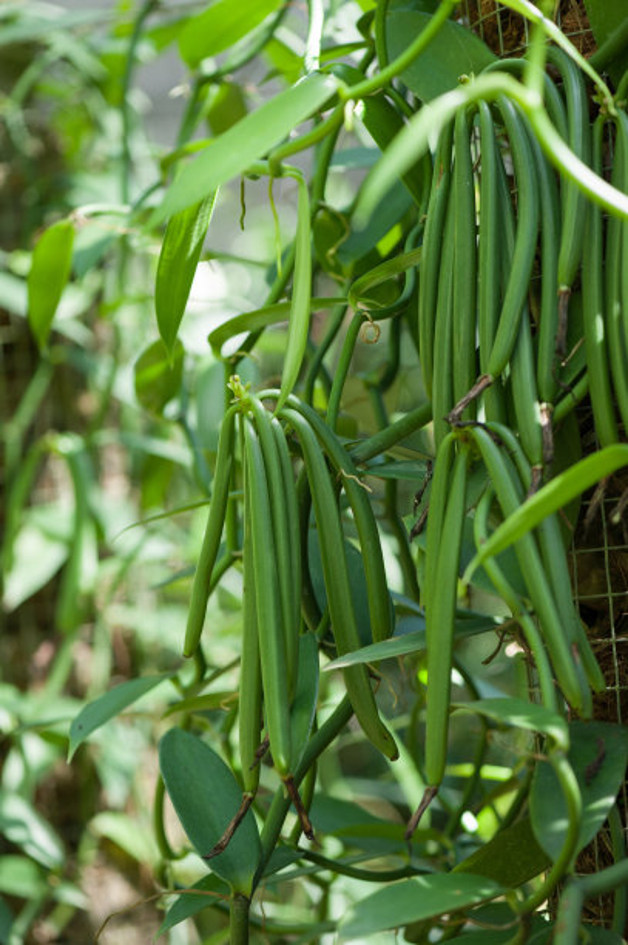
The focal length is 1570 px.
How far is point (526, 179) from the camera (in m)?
0.73
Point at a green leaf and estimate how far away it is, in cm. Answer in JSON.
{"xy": [246, 142], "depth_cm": 65.8}
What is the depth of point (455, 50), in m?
0.83
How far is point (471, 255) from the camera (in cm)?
74.3
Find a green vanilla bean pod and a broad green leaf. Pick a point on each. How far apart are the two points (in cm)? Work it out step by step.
Green vanilla bean pod: pixel (269, 606), depth: about 72.1 cm
Broad green leaf: pixel (300, 298), depth: about 72.3 cm
Gap across the image: about 14.2 cm
Depth gap = 72.3 - 72.1 = 0.2 cm
Total distance = sqrt(gap across the image^2 + depth gap^2) = sqrt(14.2^2 + 0.2^2) = 14.2 cm
